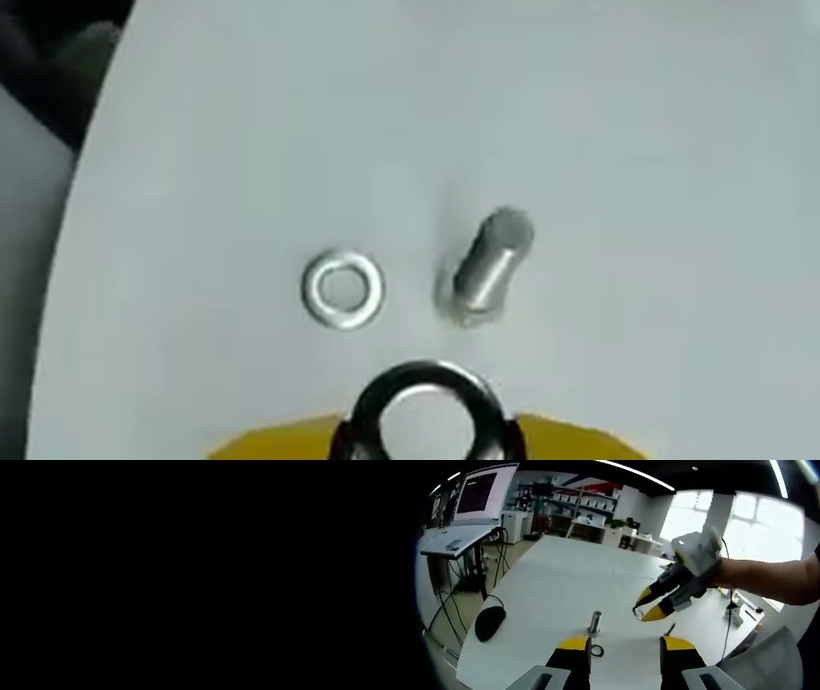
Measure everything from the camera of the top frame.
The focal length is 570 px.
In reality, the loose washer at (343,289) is 3.7 cm wide.
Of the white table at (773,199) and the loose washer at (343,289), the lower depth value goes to the loose washer.
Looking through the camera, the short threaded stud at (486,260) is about 20.4 cm away.
